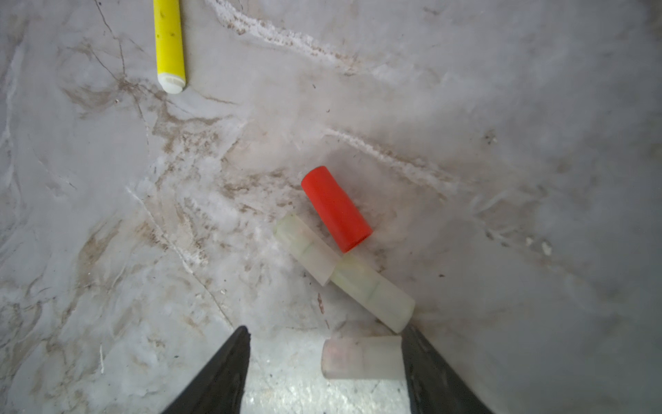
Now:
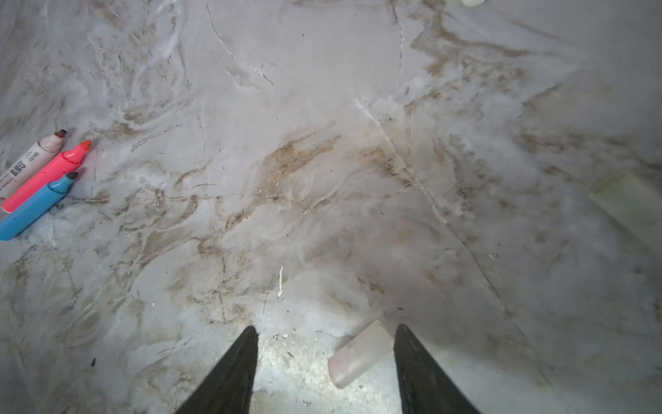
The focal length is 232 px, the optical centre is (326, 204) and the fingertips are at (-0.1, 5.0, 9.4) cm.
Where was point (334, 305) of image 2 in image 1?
[136, 368]
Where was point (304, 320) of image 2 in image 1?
[120, 389]
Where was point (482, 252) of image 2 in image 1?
[216, 290]
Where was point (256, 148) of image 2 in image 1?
[72, 246]
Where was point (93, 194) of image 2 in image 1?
out of view
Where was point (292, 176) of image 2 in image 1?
[97, 264]
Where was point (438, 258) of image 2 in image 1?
[192, 305]
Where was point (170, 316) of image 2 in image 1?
out of view
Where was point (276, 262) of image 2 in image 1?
[96, 343]
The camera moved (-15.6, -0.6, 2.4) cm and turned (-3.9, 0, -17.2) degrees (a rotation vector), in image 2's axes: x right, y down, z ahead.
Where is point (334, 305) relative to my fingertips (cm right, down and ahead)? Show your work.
In image 1: (136, 368)
Lens distortion: small
Without the rotation = (136, 368) rotated by (3.9, 0, 17.2) degrees = (106, 286)
Parallax in x = 106 - 334 = -228 px
Pixels from centre = 106 - 326 = -220 px
Depth = (focal length × move right - pixels from centre × move ahead) / parallax = (232 × (-15.6) - (-220) × 2.4) / (-228) = (-3619.2 - (-528)) / (-228) = -3091.2 / (-228) = 13.6 cm
Right of the camera ≈ 0.5 cm
Down from the camera ≈ 5.5 cm
From the fingertips = (right, down, depth) - fingertips = (0.5, 5.5, 13.6) - (-0.1, 5.0, 9.4) = (0.6, 0.5, 4.2) cm
Between the fingers? no
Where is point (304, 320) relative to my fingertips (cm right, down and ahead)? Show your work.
In image 1: (120, 389)
Lens distortion: small
Without the rotation = (120, 389) rotated by (3.9, 0, 17.2) degrees = (87, 300)
Parallax in x = 87 - 304 = -217 px
Pixels from centre = 87 - 326 = -239 px
Depth = (focal length × move right - pixels from centre × move ahead) / parallax = (232 × (-15.6) - (-239) × 2.4) / (-217) = (-3619.2 - (-573.6)) / (-217) = -3045.6 / (-217) = 14.0 cm
Right of the camera ≈ -1.3 cm
Down from the camera ≈ 6.6 cm
From the fingertips = (right, down, depth) - fingertips = (-1.3, 6.6, 14.0) - (-0.1, 5.0, 9.4) = (-1.2, 1.6, 4.6) cm
Between the fingers? no
